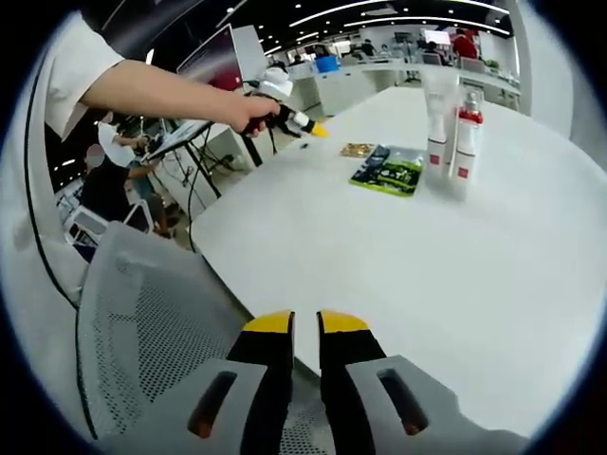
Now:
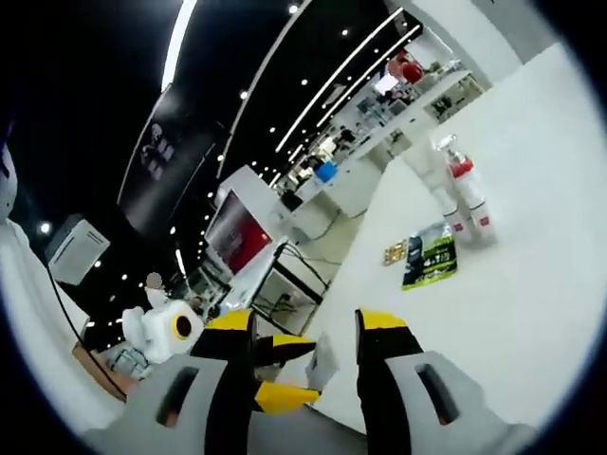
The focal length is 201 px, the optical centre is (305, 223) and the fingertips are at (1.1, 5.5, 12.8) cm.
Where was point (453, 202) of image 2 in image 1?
[444, 135]
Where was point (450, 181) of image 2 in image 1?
[452, 118]
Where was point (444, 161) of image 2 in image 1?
[458, 99]
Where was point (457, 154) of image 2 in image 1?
[475, 102]
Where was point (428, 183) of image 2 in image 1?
[430, 106]
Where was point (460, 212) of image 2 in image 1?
[445, 148]
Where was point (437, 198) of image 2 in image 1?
[432, 121]
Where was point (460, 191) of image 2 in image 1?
[456, 132]
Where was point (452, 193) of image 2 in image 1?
[448, 128]
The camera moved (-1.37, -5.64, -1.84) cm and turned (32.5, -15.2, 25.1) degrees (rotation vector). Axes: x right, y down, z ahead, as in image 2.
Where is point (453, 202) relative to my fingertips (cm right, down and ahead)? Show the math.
Same point in image 1: (444, 135)
Lens distortion: too large to triangulate
Estimated depth ≈ 23.3 cm
Right of the camera ≈ 21.6 cm
Down from the camera ≈ -3.1 cm
From the fingertips = (right, down, depth) - fingertips = (21.6, -3.1, 23.3) - (1.1, 5.5, 12.8) = (20.5, -8.6, 10.5) cm
Between the fingers? no
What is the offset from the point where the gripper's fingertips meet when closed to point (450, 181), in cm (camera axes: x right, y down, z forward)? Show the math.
Same point in image 1: (452, 118)
Lens distortion: too large to triangulate
Estimated depth ≈ 23.3 cm
Right of the camera ≈ 21.1 cm
Down from the camera ≈ -6.2 cm
From the fingertips = (right, down, depth) - fingertips = (21.1, -6.2, 23.3) - (1.1, 5.5, 12.8) = (20.0, -11.7, 10.5) cm
Between the fingers? no
